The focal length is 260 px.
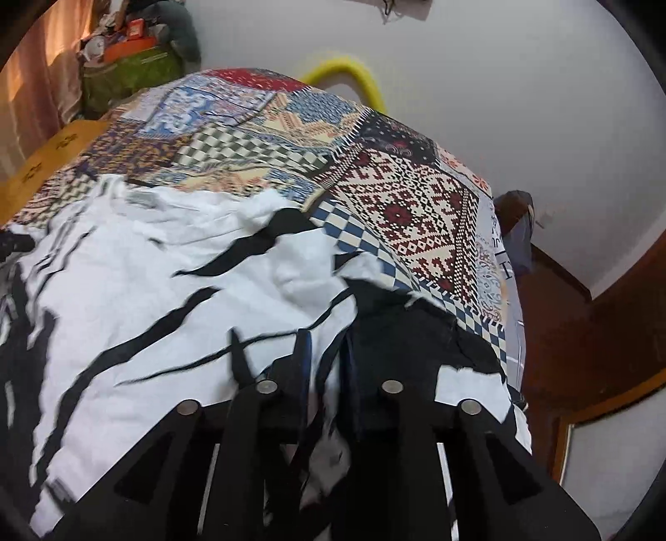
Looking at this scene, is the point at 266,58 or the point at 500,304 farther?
the point at 266,58

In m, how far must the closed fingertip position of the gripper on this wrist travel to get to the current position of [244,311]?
0.048

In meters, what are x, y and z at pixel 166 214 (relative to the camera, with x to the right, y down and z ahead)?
(-0.121, -0.048, 0.166)

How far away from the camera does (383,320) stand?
12.5cm

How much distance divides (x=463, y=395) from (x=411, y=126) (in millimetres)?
1217

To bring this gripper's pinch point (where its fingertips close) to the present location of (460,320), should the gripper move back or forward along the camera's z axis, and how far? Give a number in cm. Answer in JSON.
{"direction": "forward", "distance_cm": 8.8}

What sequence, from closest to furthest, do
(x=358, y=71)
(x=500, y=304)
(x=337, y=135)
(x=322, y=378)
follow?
1. (x=322, y=378)
2. (x=500, y=304)
3. (x=337, y=135)
4. (x=358, y=71)

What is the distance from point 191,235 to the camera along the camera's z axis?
0.153m

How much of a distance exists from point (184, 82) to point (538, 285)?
1.794 m

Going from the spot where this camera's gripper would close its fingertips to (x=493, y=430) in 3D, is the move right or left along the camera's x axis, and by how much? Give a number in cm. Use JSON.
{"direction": "right", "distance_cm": 4.8}

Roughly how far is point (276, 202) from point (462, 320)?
0.196 m

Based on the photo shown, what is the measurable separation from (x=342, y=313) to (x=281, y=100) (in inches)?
17.56

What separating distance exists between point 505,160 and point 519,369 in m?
1.163

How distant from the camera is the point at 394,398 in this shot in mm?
72

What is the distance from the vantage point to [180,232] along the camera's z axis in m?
0.155

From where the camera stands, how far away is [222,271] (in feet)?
0.464

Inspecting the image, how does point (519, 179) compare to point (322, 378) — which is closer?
point (322, 378)

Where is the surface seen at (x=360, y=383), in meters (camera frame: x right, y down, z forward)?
(0.012, 0.036, 0.082)

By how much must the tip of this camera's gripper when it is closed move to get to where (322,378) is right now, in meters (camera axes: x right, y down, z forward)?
(-0.002, 0.007, -0.024)

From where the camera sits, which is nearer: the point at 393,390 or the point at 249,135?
the point at 393,390

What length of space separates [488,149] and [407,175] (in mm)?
992

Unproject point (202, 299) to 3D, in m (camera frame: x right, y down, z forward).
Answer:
(-0.068, 0.012, 0.131)

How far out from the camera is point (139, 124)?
0.333 metres

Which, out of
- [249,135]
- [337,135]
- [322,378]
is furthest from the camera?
[337,135]

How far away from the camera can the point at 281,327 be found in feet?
0.432

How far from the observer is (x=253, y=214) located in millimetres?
144

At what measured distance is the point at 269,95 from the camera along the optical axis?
1.297ft
